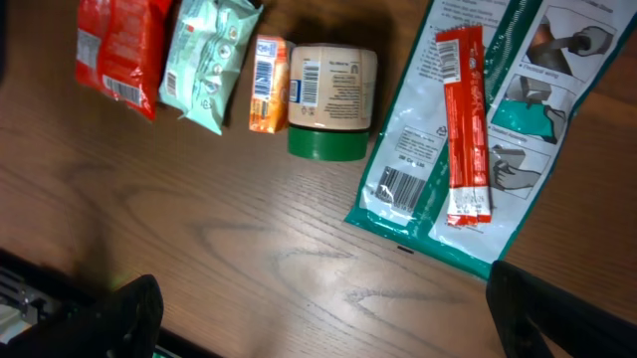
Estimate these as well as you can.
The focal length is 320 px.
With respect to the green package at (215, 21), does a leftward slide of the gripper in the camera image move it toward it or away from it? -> toward it
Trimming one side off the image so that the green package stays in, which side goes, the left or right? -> right
